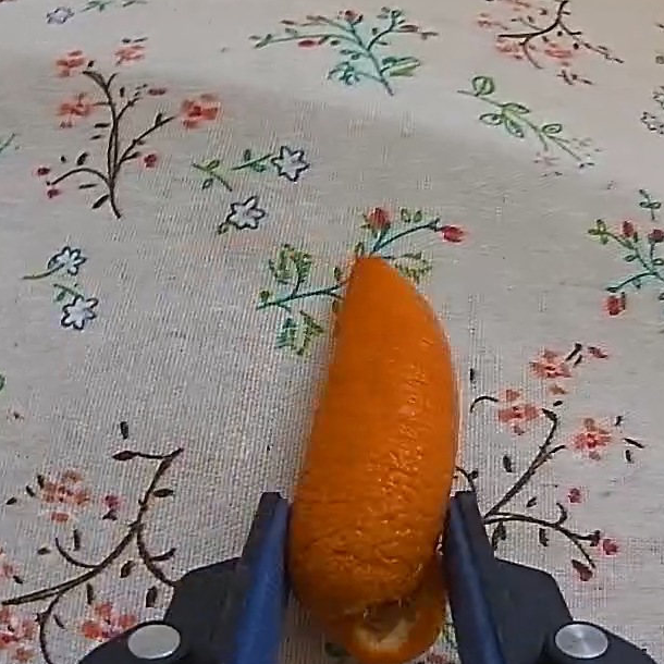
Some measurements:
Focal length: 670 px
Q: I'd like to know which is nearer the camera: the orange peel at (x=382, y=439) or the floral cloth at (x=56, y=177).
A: orange peel
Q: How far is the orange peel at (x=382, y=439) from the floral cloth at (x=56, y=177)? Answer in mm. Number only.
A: 112
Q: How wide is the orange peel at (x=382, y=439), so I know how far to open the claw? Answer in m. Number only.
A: 0.028
